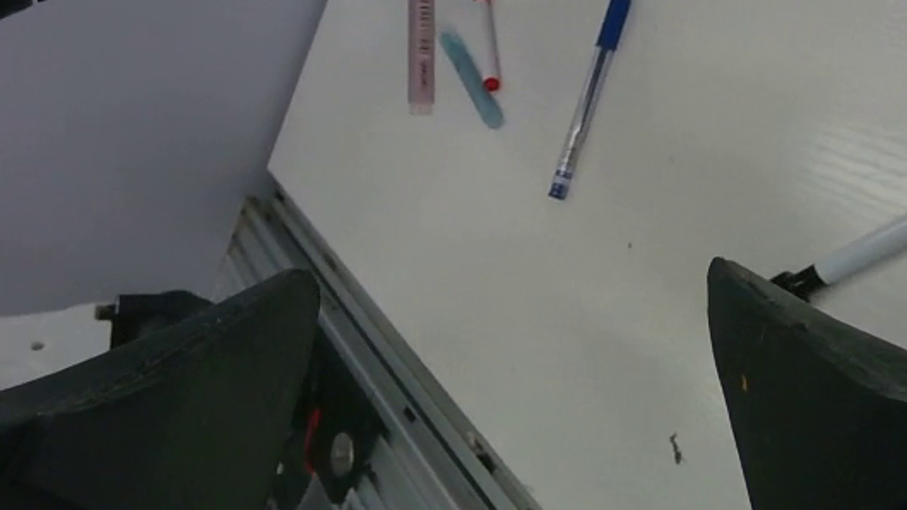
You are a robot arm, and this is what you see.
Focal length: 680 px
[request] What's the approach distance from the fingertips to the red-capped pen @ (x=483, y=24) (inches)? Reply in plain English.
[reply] Ignoring sideways offset, the red-capped pen @ (x=483, y=24) is ahead of the fingertips along the approach axis by 11.8 inches.
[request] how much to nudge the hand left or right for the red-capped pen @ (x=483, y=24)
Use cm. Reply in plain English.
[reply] Lining my fingers up with the red-capped pen @ (x=483, y=24) takes a sideways move of 2.7 centimetres left.
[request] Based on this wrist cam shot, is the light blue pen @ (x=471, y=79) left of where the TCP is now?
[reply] yes
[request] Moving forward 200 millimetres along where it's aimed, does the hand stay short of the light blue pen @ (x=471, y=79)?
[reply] yes
